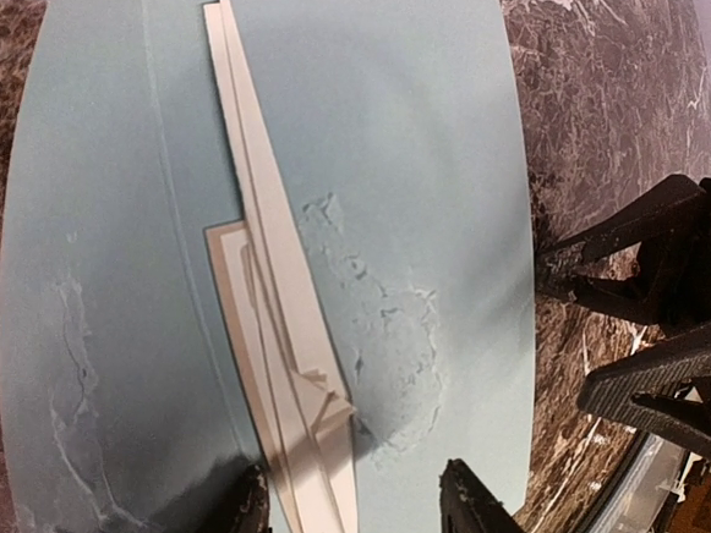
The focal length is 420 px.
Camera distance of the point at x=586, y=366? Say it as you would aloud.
nineteen centimetres
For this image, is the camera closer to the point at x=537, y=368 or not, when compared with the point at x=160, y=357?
no
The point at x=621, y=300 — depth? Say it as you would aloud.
fifteen centimetres
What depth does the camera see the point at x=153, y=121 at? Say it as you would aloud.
seven centimetres
